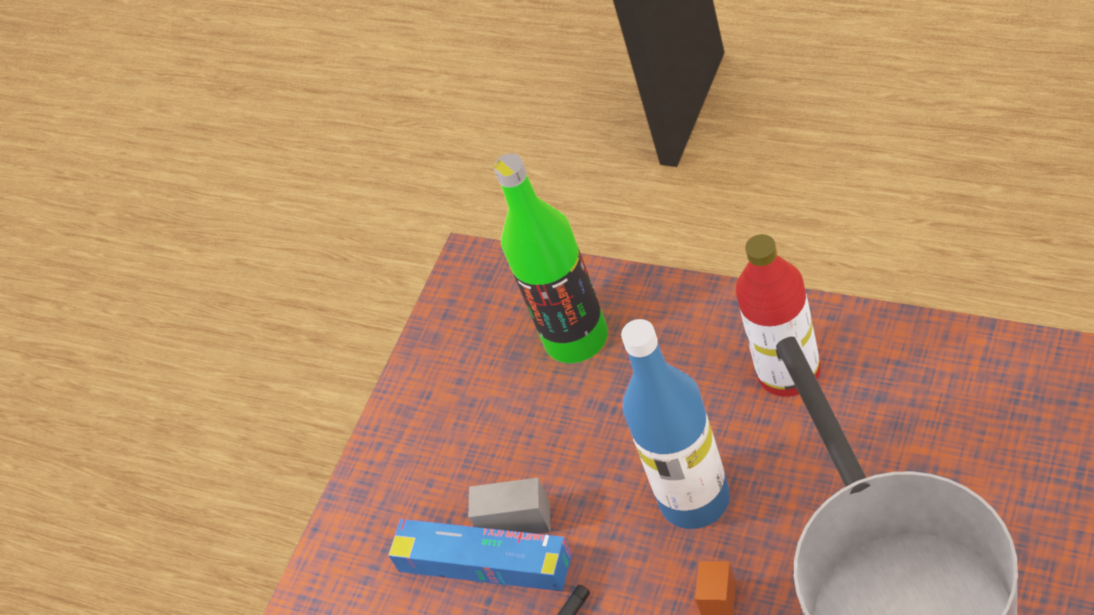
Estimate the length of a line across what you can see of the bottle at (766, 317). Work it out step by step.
True size ≈ 6.7 cm
Endpoints: (743, 323), (808, 307)
Size in pixels = √((808 - 743)² + (323 - 307)²) = 67 px
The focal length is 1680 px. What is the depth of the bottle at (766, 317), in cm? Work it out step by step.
Distance from the camera = focal length · true size / size in pixels = 1680 · 6.7 / 67 = 168.0 cm
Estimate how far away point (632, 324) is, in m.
1.528
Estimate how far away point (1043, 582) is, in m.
1.607
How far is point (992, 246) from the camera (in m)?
2.942
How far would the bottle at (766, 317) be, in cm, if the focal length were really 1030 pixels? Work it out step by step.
Distance from the camera = focal length · true size / size in pixels = 1030 · 6.7 / 67 = 103.0 cm
